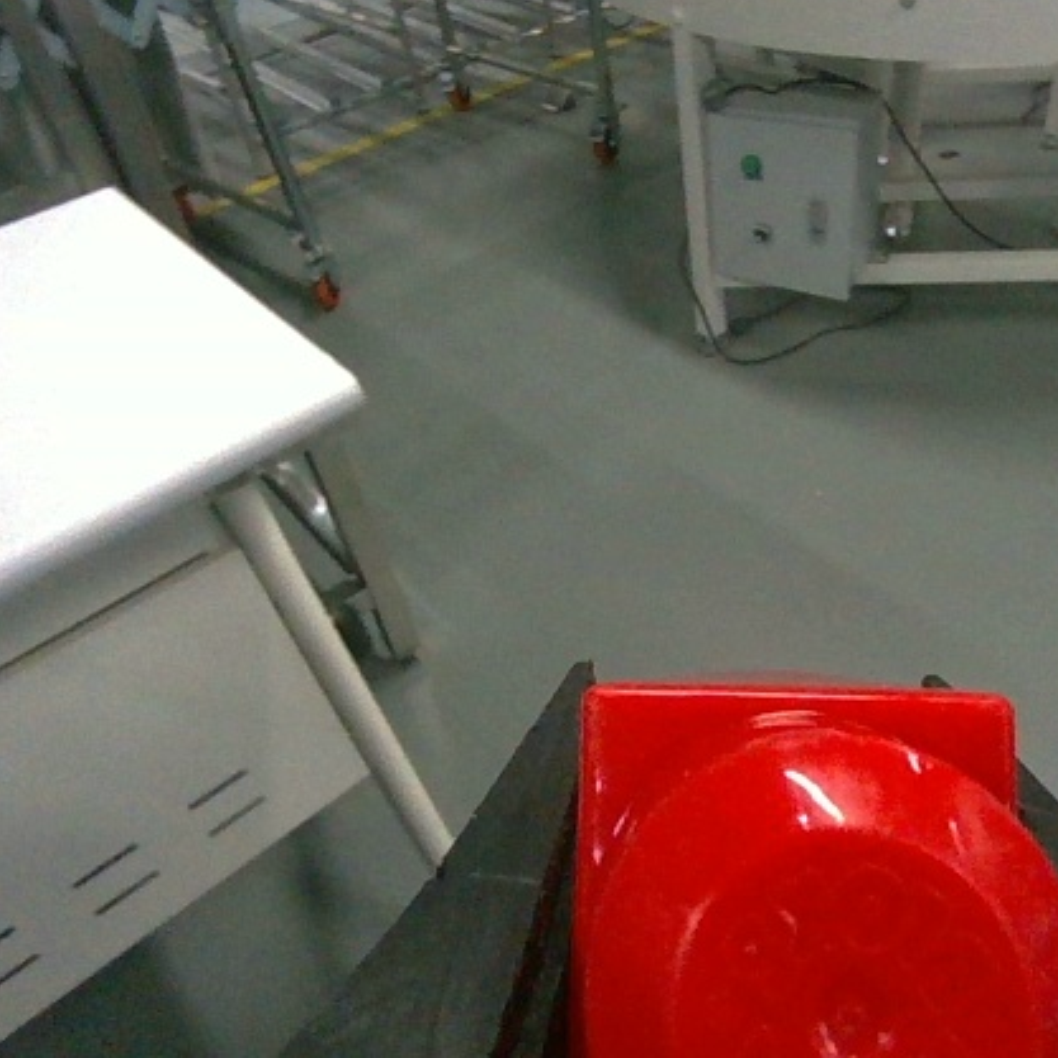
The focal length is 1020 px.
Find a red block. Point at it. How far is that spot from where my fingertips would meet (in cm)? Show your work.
Where the fingertips would meet: pixel (749, 702), depth: about 10.1 cm
Red block: pixel (815, 879), depth: about 6.1 cm
Ahead = object depth - fingertip depth = 6.1 - 10.1 = -4.0 cm
Right of the fingertips: about 0.0 cm
Down from the fingertips: about 0.2 cm
Straight-line distance = sqrt(ahead^2 + right^2 + down^2) = sqrt((-4.0)^2 + 0.0^2 + 0.2^2) = 4.0 cm
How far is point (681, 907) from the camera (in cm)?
6.2
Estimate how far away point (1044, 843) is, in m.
0.072
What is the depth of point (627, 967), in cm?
6.3
